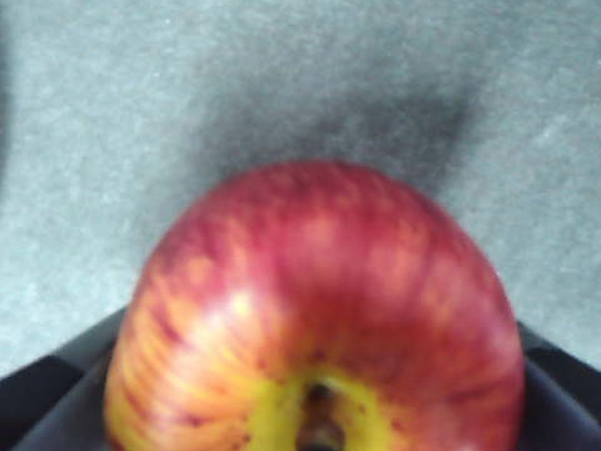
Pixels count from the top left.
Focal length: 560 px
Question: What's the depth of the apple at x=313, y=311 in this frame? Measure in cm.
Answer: Somewhere near 7.8 cm.

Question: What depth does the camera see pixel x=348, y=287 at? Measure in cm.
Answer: It's 7.8 cm away.

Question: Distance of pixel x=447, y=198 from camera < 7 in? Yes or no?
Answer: yes

